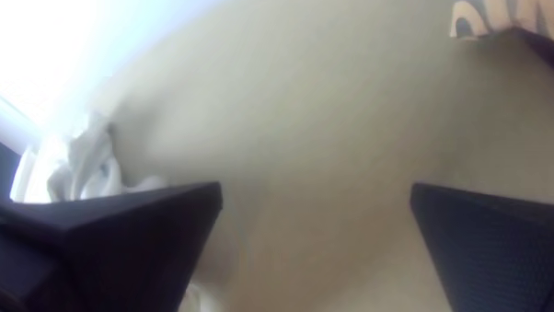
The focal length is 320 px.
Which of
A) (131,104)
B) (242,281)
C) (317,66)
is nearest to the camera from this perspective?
(242,281)

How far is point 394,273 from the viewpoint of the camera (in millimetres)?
163

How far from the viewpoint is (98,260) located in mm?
52

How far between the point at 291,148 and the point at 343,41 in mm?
107

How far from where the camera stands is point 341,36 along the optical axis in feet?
0.87

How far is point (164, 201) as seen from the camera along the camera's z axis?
77mm

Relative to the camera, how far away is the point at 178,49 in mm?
436

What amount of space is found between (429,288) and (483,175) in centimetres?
7.2

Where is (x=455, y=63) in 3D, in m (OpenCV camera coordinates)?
(0.125, -0.063, 0.191)

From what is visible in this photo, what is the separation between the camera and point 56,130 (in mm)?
674

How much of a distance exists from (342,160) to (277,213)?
0.06m

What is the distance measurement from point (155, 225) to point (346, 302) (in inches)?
5.47

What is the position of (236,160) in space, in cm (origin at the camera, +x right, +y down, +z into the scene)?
(-3.4, 0.4, 26.7)

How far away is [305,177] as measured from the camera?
22.4 centimetres

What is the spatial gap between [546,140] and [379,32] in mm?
161

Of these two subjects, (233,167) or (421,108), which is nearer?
(421,108)

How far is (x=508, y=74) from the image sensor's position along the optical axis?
165mm

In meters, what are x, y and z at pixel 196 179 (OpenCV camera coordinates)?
(-0.074, 0.022, 0.286)

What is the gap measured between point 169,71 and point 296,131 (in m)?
0.26

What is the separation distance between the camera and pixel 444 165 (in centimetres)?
17.1

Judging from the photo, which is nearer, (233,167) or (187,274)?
(187,274)

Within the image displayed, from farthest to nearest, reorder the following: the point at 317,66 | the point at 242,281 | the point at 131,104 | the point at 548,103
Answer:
the point at 131,104 → the point at 317,66 → the point at 242,281 → the point at 548,103

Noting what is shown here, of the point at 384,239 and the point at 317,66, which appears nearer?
the point at 384,239
